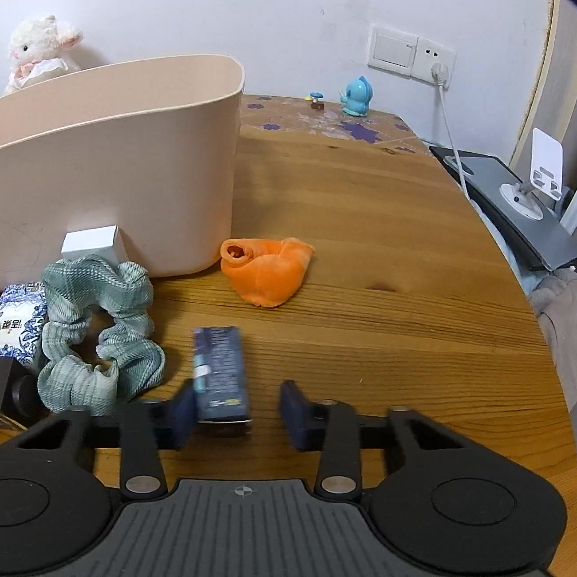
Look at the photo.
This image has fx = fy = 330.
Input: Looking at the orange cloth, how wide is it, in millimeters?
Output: That'd be about 54mm.
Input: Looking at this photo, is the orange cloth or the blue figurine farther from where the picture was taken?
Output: The blue figurine lies farther out.
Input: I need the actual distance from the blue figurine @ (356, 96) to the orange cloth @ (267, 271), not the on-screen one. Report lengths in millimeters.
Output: I'd say 445mm.
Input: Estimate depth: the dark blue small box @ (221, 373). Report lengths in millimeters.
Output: About 146mm from the camera.
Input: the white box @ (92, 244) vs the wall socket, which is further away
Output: The wall socket, it's more distant.
